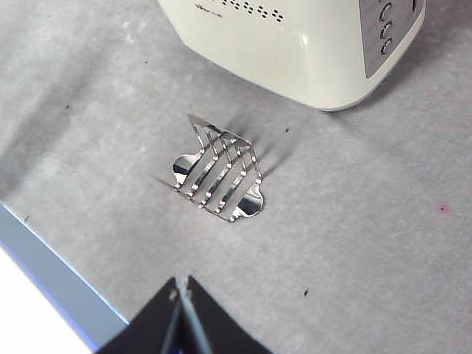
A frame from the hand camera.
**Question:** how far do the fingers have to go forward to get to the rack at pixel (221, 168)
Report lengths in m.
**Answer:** 0.349 m.

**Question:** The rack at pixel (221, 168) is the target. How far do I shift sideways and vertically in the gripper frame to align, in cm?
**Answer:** Right: 4.1 cm; down: 6.7 cm.

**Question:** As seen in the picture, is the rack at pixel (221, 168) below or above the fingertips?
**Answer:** Above.

